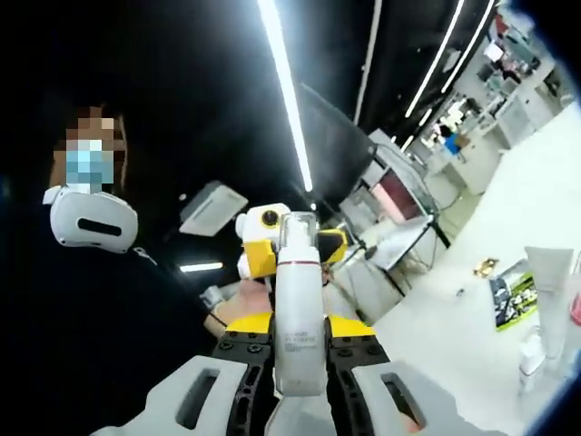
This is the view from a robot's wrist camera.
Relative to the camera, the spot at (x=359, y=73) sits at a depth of 7.7 feet.
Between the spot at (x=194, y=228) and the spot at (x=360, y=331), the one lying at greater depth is the spot at (x=194, y=228).
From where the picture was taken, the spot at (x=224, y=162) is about 7.9 feet away.
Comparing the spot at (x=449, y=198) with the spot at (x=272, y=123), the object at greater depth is the spot at (x=449, y=198).
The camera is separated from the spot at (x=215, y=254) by 14.8 feet.
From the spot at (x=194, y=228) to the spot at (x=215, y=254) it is 7.2 feet.
